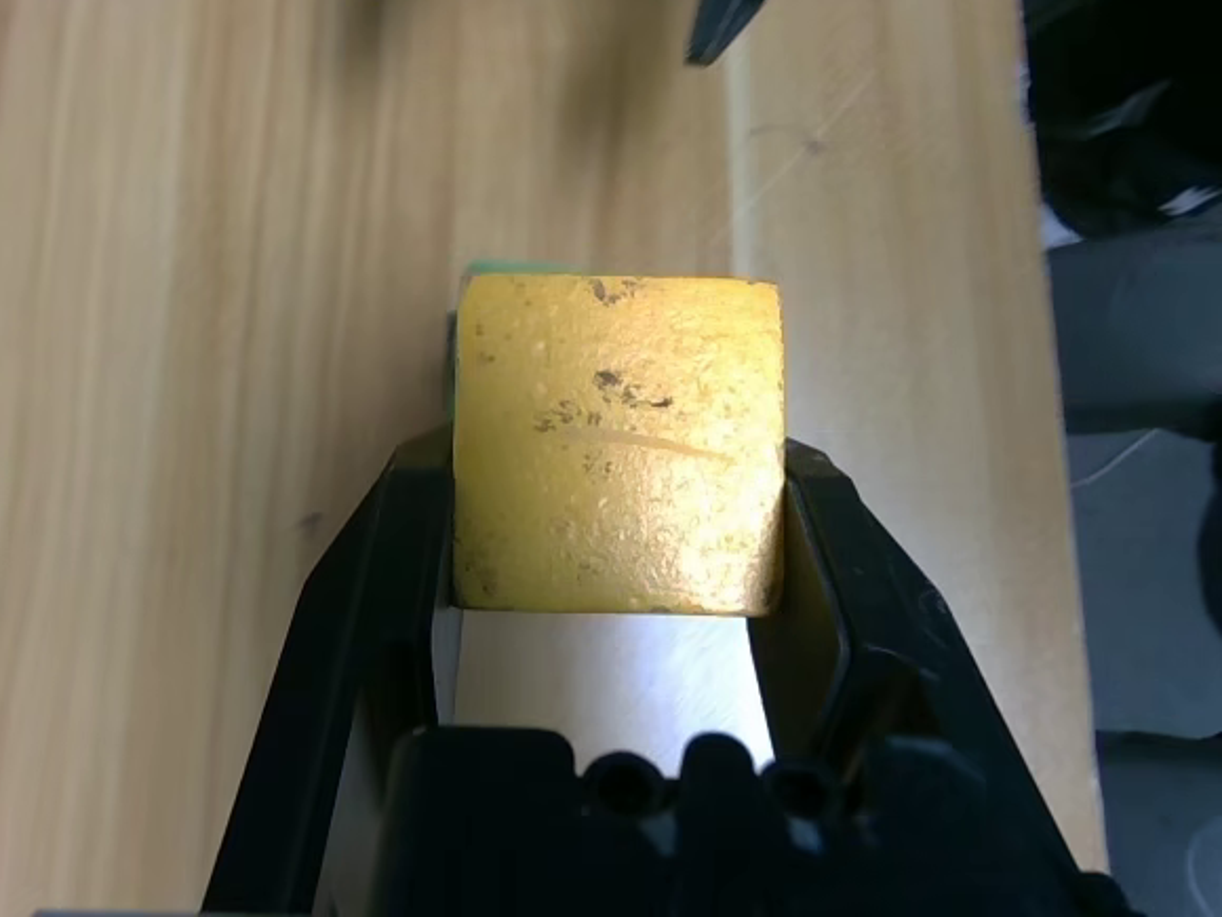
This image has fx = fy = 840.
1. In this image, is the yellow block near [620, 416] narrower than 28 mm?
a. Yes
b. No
b.
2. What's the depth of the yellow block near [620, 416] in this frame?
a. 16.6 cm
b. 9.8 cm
b.
